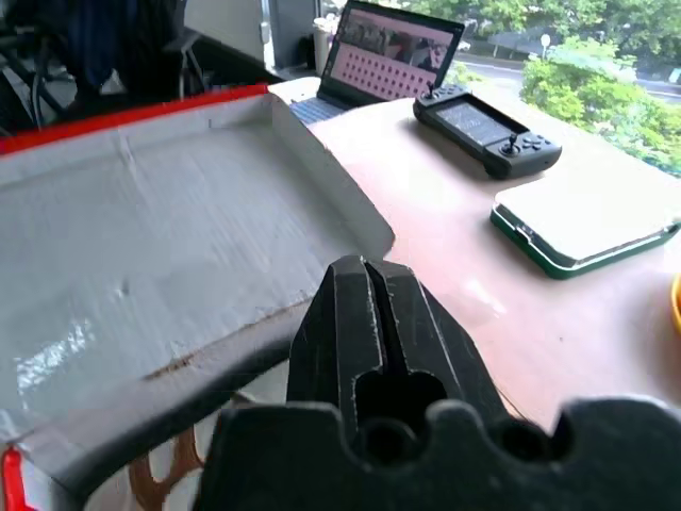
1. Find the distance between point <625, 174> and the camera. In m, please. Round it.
Point <625, 174> lies at roughly 0.50 m from the camera.
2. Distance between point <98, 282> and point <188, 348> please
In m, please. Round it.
The Euclidean distance from point <98, 282> to point <188, 348> measures 0.07 m.
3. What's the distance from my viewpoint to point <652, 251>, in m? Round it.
The estimated depth of point <652, 251> from the camera is 0.43 m.
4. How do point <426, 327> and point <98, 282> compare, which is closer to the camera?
Out of point <426, 327> and point <98, 282>, closest to the camera is point <426, 327>.
